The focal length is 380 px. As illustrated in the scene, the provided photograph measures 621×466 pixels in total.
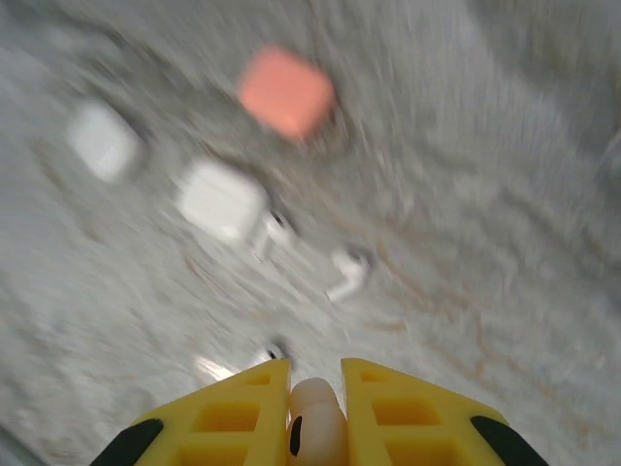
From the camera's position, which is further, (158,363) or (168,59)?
(168,59)

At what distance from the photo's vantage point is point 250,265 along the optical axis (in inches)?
9.66

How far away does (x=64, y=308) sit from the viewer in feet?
0.955

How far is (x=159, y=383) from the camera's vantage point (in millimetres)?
257

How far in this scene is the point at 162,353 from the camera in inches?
10.18

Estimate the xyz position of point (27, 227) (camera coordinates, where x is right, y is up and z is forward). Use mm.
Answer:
(-238, 5, 314)

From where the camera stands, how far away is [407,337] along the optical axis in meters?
0.211

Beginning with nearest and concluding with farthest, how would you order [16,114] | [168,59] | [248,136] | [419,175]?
[419,175] → [248,136] → [168,59] → [16,114]

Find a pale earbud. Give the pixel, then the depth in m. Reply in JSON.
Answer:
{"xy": [319, 420], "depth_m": 0.079}

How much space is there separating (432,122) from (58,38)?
12.98 inches

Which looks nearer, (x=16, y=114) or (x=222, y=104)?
(x=222, y=104)

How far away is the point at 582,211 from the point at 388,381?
0.565 ft

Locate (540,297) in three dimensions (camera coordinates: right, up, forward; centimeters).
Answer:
(11.7, -3.3, 19.3)

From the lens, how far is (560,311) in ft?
0.621

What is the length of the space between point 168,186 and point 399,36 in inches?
7.29

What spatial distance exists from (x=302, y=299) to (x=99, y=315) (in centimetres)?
16.0

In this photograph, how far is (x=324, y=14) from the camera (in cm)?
25.1

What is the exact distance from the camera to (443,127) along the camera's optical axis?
0.715ft
